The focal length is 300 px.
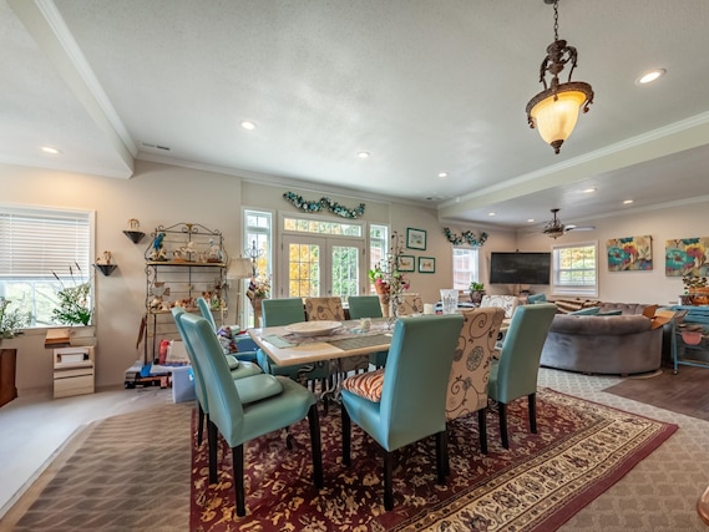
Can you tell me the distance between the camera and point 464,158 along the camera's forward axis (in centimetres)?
369

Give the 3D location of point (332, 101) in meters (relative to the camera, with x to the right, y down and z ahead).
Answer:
(-0.18, -1.39, 2.53)

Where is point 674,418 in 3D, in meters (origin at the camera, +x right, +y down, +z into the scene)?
(2.70, 1.28, 2.41)

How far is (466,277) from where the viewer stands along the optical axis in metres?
6.82

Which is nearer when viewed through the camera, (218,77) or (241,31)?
(241,31)

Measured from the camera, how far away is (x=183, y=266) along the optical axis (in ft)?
12.7

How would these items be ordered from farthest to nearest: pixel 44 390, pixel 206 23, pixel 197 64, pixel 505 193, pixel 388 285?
pixel 505 193
pixel 44 390
pixel 388 285
pixel 197 64
pixel 206 23

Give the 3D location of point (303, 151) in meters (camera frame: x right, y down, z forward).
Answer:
(-0.59, -1.36, 3.56)

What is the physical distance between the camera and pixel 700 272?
466cm

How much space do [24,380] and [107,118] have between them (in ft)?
9.45

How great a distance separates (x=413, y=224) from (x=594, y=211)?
11.6 feet

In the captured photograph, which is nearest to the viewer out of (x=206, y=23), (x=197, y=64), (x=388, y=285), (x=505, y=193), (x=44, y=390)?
(x=206, y=23)

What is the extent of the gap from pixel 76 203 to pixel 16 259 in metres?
0.81

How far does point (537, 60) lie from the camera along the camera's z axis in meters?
1.99

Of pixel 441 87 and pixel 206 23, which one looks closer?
pixel 206 23

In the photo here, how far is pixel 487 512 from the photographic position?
1486mm

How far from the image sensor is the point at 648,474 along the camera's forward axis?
174 centimetres

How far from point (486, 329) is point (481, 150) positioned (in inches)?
99.0

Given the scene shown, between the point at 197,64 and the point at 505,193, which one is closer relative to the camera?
the point at 197,64

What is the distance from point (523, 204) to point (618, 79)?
3.00m

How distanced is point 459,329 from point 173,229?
12.3 ft

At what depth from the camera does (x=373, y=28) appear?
5.77 ft

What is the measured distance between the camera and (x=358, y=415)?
1.72 meters
